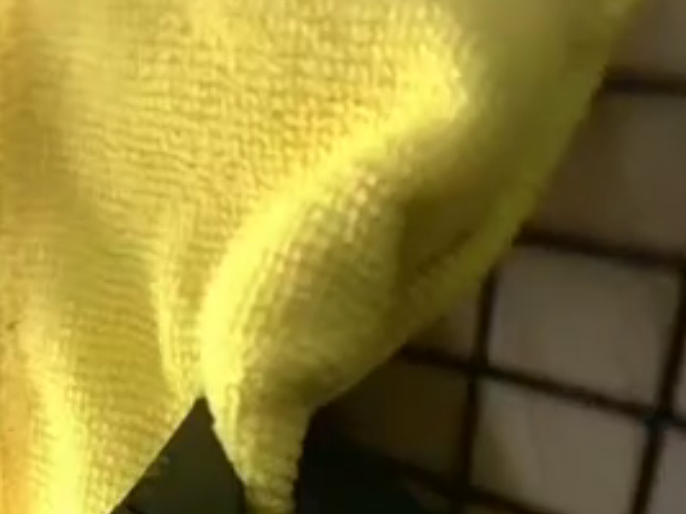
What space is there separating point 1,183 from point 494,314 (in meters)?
0.084

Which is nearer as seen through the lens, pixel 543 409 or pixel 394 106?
pixel 394 106

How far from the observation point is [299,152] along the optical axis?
10.2 centimetres

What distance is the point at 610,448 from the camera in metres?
0.143

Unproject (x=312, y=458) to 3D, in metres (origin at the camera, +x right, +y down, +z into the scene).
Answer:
(-0.003, 0.021, 0.085)

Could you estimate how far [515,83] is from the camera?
0.313ft

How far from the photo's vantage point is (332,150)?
9.8 centimetres

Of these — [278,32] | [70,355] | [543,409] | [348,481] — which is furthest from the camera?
[543,409]

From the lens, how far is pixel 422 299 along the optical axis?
10.1 centimetres

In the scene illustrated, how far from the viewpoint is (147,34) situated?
4.32 inches

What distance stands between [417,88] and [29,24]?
0.204 ft

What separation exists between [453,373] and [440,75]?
71 millimetres

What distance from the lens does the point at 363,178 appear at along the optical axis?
92 mm

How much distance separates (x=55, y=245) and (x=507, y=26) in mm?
70

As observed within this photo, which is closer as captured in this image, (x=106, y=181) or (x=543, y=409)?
(x=106, y=181)

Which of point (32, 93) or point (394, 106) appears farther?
point (32, 93)

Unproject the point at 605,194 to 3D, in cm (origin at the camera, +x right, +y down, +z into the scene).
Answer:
(3.8, -0.9, 13.3)

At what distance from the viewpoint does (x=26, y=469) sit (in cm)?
12.7

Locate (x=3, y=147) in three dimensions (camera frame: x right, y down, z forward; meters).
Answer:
(-0.053, -0.017, 0.124)

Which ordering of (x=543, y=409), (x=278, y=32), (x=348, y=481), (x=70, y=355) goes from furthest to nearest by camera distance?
(x=543, y=409), (x=70, y=355), (x=278, y=32), (x=348, y=481)

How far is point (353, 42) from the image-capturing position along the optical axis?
0.321 ft

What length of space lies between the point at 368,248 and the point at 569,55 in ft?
0.110
